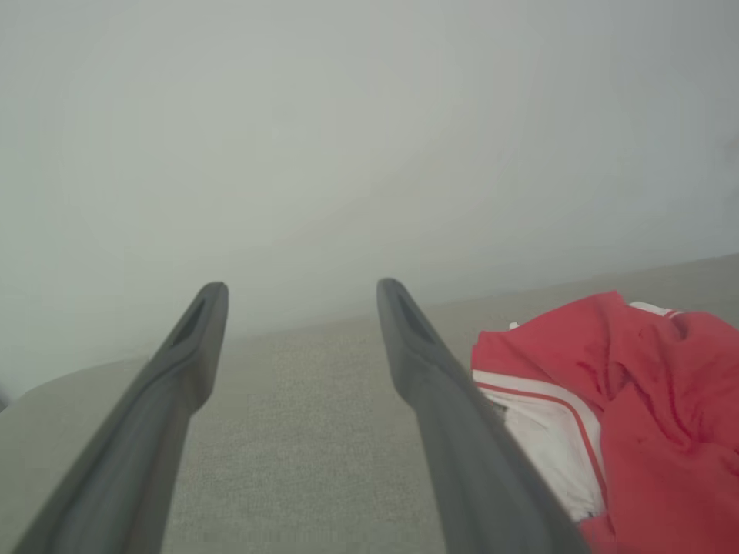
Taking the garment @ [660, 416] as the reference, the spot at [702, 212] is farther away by 46.0 centimeters.
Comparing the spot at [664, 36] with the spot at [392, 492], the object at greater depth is the spot at [664, 36].
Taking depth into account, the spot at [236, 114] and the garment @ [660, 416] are 54.4 centimeters apart.
